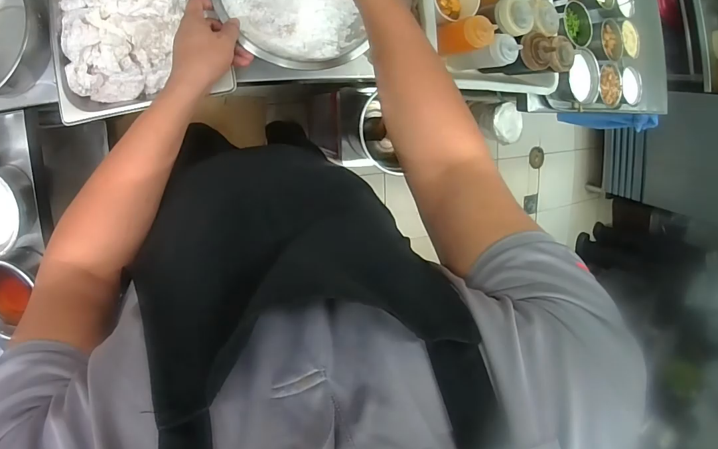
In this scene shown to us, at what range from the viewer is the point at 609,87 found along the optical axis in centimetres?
78.9

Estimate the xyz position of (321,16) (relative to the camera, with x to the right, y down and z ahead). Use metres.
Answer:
(-0.047, -0.323, 0.578)

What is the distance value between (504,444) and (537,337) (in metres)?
0.069

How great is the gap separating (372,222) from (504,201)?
0.136m

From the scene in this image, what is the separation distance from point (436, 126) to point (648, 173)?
1.875 meters

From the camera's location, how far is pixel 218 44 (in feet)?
1.375

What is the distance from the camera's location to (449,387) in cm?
21.1

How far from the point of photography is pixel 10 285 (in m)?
0.528

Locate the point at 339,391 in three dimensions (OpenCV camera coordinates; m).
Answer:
(-0.007, 0.094, 0.217)

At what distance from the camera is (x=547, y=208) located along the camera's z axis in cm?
207.4

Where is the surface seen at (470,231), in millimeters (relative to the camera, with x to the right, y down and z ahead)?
(100, 8, 355)

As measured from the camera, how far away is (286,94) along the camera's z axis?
1.381 meters

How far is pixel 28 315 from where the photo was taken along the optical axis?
0.872ft

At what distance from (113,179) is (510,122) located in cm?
155.0

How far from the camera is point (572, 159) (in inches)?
81.51

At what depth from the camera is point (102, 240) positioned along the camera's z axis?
0.341 meters
